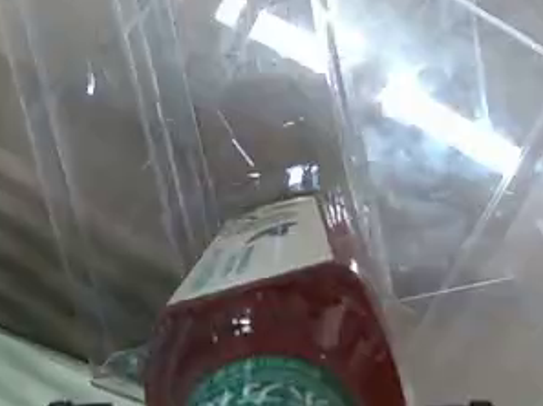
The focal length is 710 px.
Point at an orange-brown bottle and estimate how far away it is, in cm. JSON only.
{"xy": [269, 350], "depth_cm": 14.9}
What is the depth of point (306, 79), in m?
0.359
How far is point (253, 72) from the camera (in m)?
0.358
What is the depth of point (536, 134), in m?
0.364
